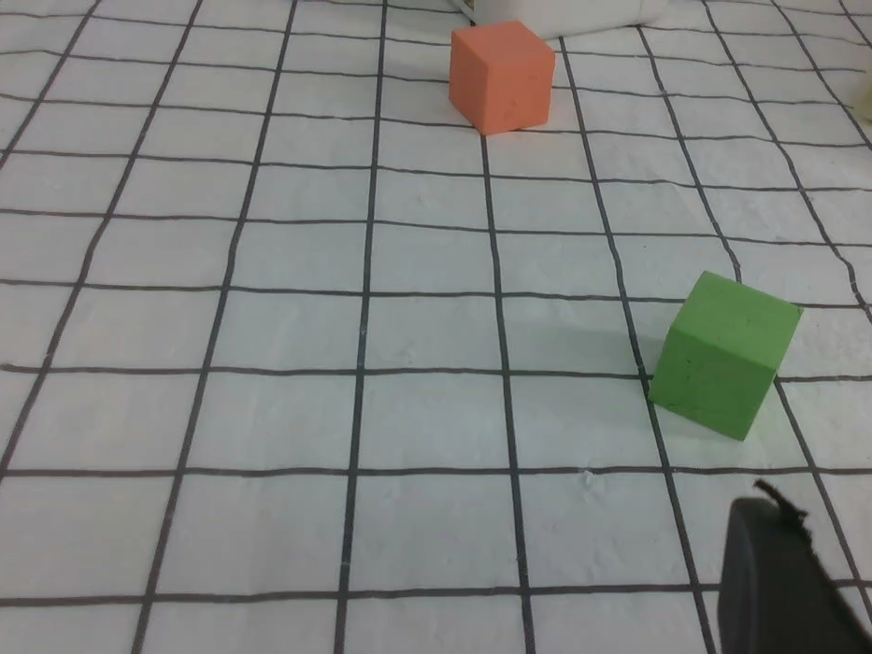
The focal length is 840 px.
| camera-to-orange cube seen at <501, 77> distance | 37.0 cm. |
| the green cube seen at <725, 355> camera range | 25.2 cm. |
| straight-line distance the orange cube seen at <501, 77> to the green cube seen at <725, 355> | 18.2 cm. |
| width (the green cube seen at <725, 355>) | 3.5 cm. |
